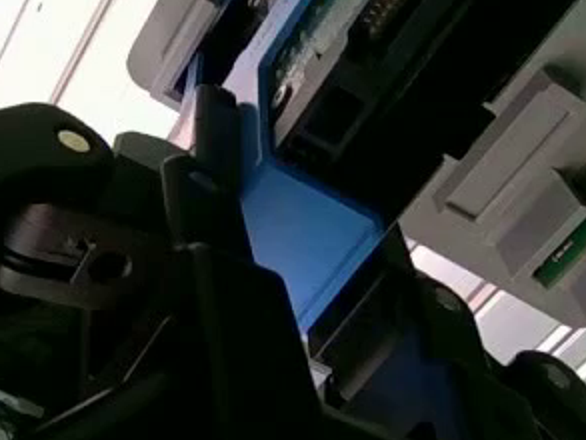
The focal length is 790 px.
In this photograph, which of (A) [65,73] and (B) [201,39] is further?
(A) [65,73]

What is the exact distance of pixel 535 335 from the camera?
1.089ft

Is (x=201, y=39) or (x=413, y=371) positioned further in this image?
(x=201, y=39)

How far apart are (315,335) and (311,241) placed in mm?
21

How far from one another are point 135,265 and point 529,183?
0.653 ft

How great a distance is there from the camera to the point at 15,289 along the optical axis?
0.103 m

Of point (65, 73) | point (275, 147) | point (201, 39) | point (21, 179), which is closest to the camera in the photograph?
point (21, 179)

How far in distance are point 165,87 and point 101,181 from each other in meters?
0.154

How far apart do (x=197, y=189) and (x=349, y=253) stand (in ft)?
0.090

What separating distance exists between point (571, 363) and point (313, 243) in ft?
0.810

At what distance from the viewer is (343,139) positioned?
0.394 feet

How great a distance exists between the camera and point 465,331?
0.120 metres

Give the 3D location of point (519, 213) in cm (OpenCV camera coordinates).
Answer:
(7.8, -0.2, 28.5)

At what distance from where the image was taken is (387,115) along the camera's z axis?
0.117 metres

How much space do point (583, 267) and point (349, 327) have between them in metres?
0.190

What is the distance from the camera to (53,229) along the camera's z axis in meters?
0.101

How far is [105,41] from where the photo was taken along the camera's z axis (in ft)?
0.860

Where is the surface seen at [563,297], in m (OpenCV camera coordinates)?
(0.100, 0.029, 0.307)

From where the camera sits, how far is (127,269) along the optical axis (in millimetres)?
109

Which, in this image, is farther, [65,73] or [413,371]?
[65,73]

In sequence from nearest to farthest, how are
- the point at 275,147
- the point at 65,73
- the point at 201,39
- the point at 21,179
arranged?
1. the point at 21,179
2. the point at 275,147
3. the point at 201,39
4. the point at 65,73

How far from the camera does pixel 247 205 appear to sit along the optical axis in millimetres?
122

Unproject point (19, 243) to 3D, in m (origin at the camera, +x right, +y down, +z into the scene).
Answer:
(-0.036, 0.003, 0.101)
